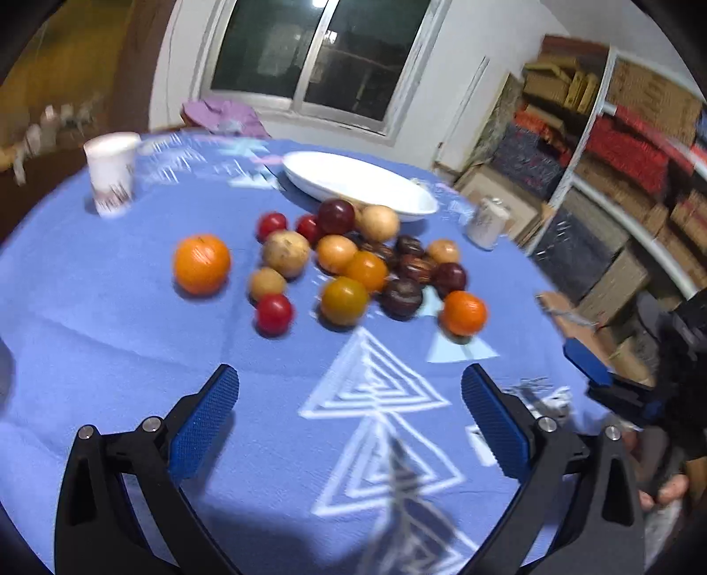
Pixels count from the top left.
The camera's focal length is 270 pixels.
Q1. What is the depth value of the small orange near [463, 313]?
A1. 23.0 cm

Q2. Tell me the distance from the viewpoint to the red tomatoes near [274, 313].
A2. 18.0 cm

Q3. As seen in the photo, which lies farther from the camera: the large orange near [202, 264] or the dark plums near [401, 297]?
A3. the dark plums

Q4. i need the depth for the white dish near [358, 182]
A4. 48.4 cm

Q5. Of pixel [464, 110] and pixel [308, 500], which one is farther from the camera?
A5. pixel [464, 110]

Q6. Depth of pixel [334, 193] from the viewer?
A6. 31.2 cm

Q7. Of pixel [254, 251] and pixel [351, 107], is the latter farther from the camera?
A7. yes

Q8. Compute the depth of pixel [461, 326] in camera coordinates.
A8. 23.3 cm

